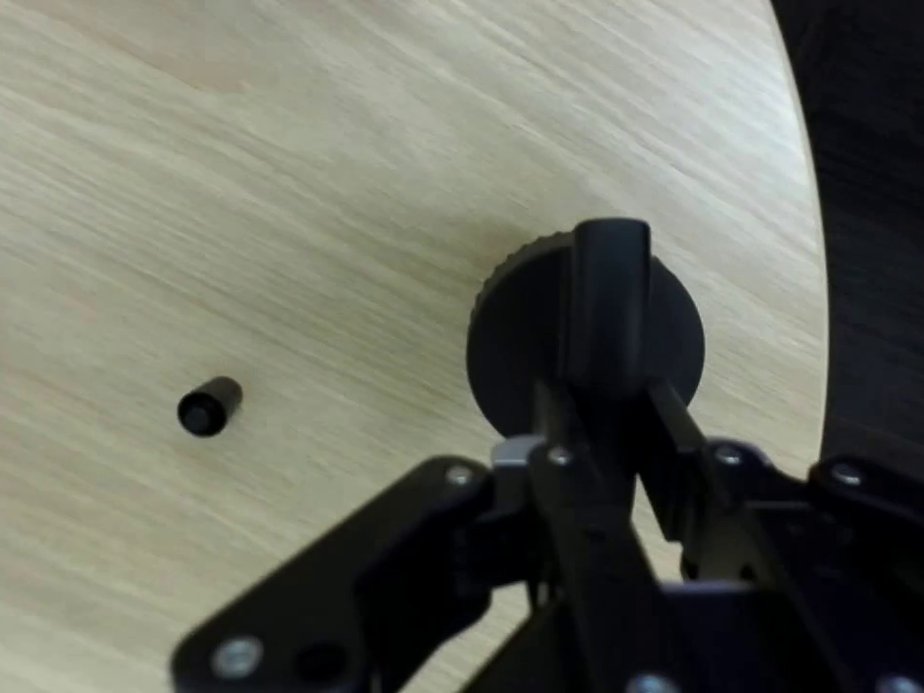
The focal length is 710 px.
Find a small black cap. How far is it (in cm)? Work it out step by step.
Position in the image: (208, 405)
Edges: (186, 429), (234, 381)
Apparent span = √((234 - 186)² + (429 - 381)²) = 68 px
True span ≈ 2.6 cm
Distance from the camera = focal length × true span / apparent span = 710 × 2.6 / 68 = 27.1 cm
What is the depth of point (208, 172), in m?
0.25
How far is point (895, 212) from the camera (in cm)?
99.4
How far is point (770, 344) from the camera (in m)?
0.27
